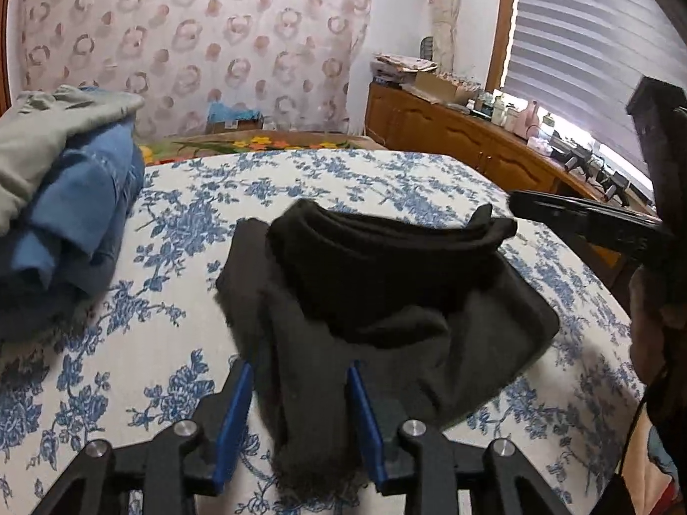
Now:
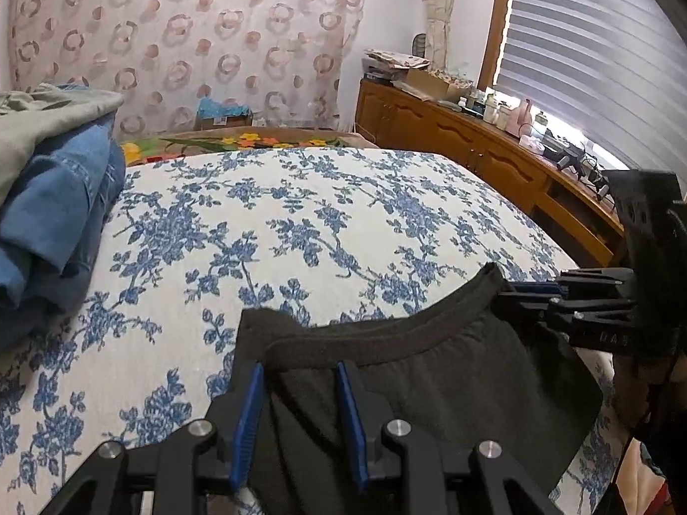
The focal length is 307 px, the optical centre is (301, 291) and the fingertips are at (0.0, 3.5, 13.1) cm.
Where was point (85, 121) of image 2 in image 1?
[110, 120]
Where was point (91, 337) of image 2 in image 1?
[116, 321]
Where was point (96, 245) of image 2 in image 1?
[120, 237]
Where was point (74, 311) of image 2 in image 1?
[99, 298]
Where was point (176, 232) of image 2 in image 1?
[197, 226]
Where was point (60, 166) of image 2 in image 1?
[90, 160]
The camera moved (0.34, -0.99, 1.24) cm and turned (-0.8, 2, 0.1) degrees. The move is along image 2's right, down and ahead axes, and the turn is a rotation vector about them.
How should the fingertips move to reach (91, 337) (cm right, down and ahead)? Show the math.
In image 1: (116, 321)
Lens distortion: too large to triangulate
Depth by eye ≈ 14.4 cm
Right of the camera ≈ -12.0 cm
Down from the camera ≈ 2.6 cm
Offset = (right, down, depth) - fingertips = (-12.0, 2.6, 14.4) - (0.0, 3.5, 13.1) = (-12.0, -0.9, 1.3) cm
If I closed now, would that point be between the fingertips? no
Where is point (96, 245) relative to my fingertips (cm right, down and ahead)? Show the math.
In image 1: (120, 237)
Lens distortion: significant, but it mostly cancels in the depth
Corrected for the turn = (120, 237) rotated by (0.8, -2, -0.1) degrees = (105, 232)
Shift in y = 232 - 245 = -13 px
Pixels from centre = 232 - 291 = -59 px
Depth = (focal length × move down - pixels from centre × move ahead) / shift = (307 × (-0.99) - (-59) × 1.24) / (-13) = (-303.93 - (-73.16)) / (-13) = -230.77 / (-13) = 17.8 cm
Right of the camera ≈ -14.3 cm
Down from the camera ≈ -3.3 cm
Offset = (right, down, depth) - fingertips = (-14.3, -3.3, 17.8) - (0.0, 3.5, 13.1) = (-14.3, -6.8, 4.7) cm
If I closed now, would that point be between the fingertips? no
